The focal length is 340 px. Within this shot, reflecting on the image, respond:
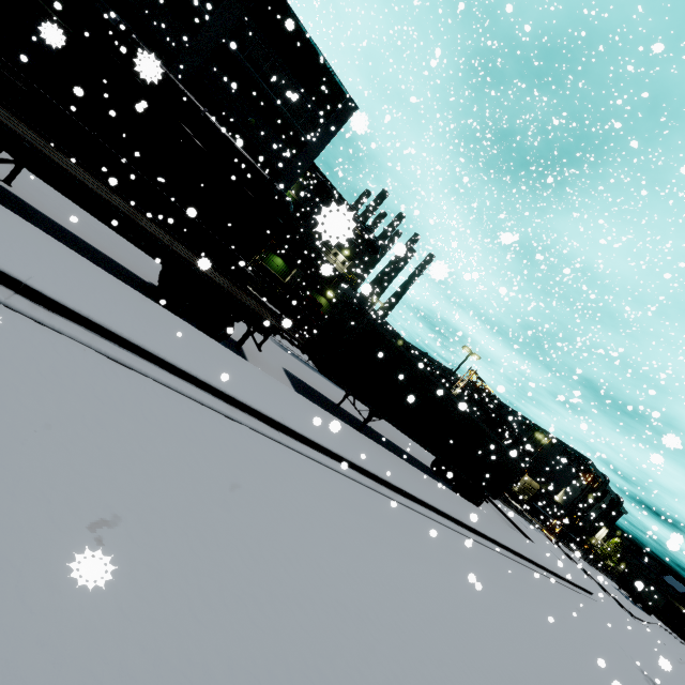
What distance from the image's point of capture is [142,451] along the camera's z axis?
4.12m

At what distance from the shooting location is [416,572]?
6.85 m

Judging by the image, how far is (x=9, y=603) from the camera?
2.15m

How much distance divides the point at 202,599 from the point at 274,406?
5143 millimetres

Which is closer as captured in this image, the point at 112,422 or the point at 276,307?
the point at 112,422

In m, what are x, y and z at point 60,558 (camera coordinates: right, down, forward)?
(-2.10, 1.61, 2.55)

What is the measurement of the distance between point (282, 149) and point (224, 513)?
957 inches

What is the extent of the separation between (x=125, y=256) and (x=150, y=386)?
8247mm

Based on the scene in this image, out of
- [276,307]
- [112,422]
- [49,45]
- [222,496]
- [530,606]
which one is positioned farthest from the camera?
[276,307]

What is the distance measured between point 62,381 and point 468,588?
9.26 m

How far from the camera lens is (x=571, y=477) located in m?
70.9

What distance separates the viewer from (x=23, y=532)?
253 centimetres

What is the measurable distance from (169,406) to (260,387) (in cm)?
326

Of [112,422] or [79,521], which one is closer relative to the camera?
[79,521]

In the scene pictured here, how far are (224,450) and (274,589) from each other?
2265 mm

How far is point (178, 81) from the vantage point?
18.5m

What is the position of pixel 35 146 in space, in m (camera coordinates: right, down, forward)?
(-6.57, -4.21, 7.34)

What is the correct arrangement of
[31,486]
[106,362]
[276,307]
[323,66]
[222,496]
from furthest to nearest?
[276,307] → [323,66] → [106,362] → [222,496] → [31,486]

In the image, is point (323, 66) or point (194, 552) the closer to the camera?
point (194, 552)

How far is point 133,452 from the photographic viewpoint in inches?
158

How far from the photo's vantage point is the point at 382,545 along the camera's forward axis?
674 cm

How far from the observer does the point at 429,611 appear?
19.3ft

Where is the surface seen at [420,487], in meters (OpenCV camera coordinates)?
(2.78, 5.19, 12.25)
